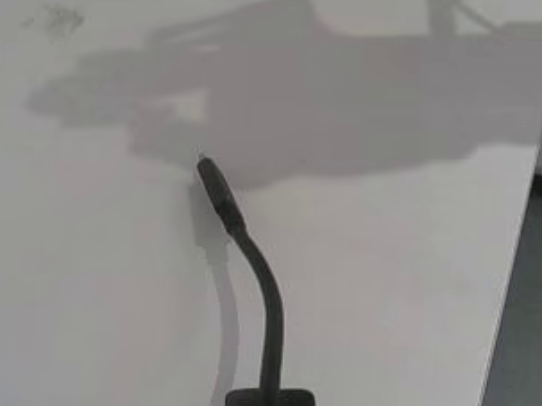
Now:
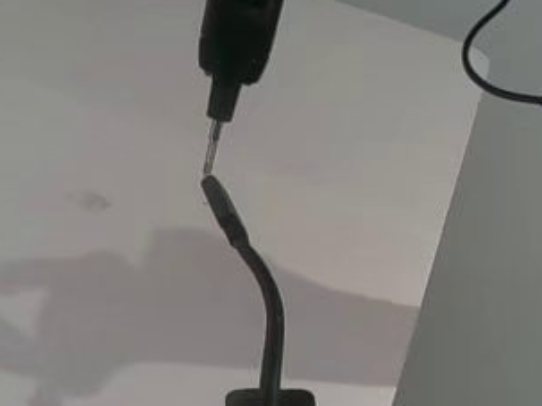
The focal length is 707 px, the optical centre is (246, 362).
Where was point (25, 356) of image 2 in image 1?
out of view
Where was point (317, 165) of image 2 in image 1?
out of view
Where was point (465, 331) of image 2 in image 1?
out of view
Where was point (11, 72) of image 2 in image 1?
out of view
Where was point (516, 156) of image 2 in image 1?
out of view
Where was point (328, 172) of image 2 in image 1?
out of view
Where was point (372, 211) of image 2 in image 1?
out of view
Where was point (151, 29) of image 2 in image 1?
out of view
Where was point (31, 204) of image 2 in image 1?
out of view
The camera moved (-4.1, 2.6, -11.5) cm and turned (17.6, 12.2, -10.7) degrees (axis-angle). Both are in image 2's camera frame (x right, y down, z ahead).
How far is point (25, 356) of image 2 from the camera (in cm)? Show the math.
In image 1: out of view, so can't triangulate
Estimated depth ≈ 36.3 cm
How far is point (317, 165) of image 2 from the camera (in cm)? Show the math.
In image 1: out of view, so can't triangulate
Estimated depth ≈ 57.7 cm
